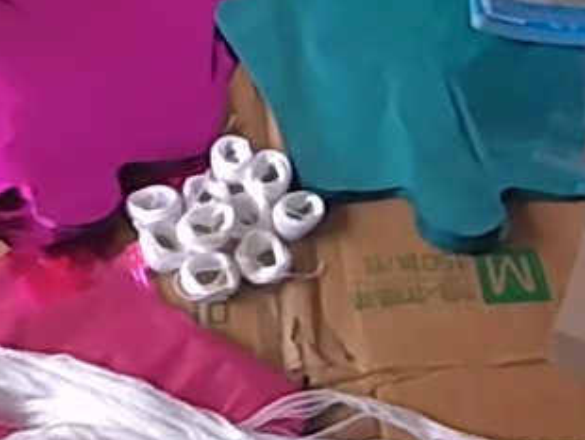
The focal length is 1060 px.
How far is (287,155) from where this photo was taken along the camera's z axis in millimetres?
577

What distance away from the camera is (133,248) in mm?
538

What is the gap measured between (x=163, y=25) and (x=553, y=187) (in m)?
0.26

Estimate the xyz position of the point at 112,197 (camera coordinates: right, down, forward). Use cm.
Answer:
(-9.3, -1.2, 55.0)

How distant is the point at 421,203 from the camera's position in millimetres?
549

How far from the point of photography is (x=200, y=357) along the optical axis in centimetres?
49.5

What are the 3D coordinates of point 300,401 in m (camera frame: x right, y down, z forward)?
(0.004, 0.081, 0.484)

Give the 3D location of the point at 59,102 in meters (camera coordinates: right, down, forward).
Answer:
(-0.132, -0.066, 0.598)

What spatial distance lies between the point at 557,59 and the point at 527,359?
8.60 inches

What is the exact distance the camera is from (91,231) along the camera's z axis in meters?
0.54

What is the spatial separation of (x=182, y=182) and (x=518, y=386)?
200mm

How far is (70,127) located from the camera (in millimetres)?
584

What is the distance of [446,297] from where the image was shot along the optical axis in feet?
1.74

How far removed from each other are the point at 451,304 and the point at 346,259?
0.06 metres

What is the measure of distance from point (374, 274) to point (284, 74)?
14.7 cm

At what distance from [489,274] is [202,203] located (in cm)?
15.0

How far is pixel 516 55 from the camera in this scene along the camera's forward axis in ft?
2.10

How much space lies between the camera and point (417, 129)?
0.59m
